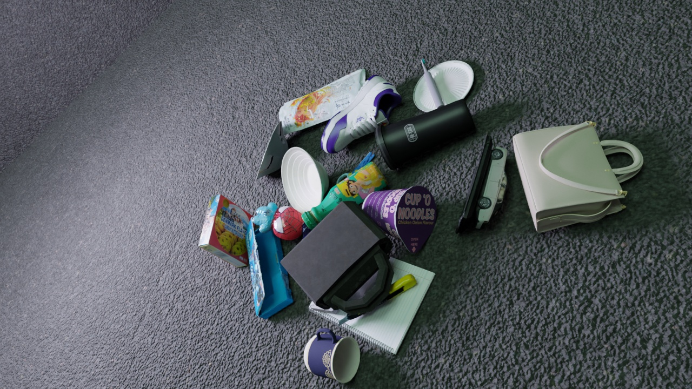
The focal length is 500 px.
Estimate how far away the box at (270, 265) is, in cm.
120.0
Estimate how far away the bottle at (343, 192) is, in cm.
115.0
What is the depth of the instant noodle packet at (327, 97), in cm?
141.2
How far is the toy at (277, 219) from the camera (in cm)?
122.9
